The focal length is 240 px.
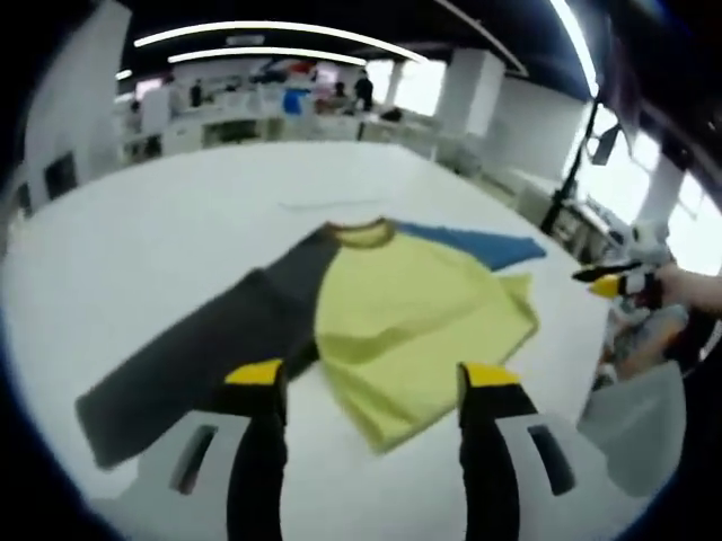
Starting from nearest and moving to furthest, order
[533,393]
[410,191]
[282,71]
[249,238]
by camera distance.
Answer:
[533,393]
[249,238]
[410,191]
[282,71]

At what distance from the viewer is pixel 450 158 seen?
3152mm

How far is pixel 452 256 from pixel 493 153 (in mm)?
4880

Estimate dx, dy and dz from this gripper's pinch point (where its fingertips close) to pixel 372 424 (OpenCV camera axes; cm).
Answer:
(0.4, 8.6, 4.6)

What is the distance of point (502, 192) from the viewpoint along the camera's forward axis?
3.81 metres

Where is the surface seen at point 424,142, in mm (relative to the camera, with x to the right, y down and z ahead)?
(605, -1354, 2403)

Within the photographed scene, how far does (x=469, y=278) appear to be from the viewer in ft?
1.19

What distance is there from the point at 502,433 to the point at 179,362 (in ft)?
0.85

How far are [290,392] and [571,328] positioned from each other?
0.47 metres

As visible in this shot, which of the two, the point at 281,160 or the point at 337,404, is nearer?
the point at 337,404

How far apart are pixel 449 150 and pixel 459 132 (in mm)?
852

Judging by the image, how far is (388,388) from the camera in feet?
0.66

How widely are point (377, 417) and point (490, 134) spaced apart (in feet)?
17.36

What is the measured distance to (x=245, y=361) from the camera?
19.2 centimetres

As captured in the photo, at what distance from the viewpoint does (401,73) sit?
4449 millimetres

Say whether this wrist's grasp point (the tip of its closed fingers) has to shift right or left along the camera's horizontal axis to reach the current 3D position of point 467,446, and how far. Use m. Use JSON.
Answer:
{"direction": "right", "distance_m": 0.037}

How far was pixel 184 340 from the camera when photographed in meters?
0.18

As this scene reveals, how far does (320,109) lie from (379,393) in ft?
8.07

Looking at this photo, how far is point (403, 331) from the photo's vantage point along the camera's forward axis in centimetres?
25.9

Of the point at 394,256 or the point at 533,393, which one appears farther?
the point at 394,256

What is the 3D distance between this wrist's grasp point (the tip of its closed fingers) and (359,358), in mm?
99

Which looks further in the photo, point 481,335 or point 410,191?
point 410,191

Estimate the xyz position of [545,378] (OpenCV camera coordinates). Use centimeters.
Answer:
(23.6, 15.5, 23.3)

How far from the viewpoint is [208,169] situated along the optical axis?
0.53 m

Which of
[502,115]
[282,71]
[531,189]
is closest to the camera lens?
[531,189]

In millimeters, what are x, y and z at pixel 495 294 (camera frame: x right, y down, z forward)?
(201, 50, 346)

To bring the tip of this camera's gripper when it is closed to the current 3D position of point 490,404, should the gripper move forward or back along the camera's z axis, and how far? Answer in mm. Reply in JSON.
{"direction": "back", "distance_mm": 57}
